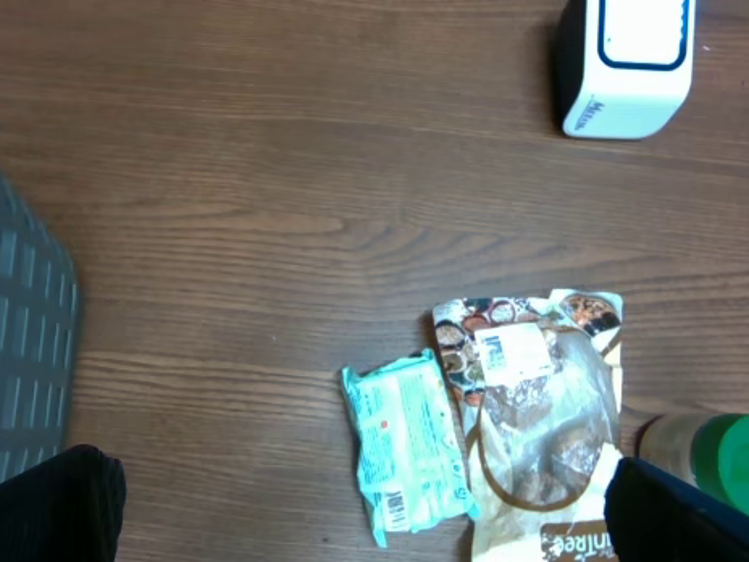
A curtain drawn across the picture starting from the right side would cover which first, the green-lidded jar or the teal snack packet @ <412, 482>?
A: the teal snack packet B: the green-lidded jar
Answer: B
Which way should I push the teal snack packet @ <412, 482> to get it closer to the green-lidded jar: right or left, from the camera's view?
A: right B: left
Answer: A
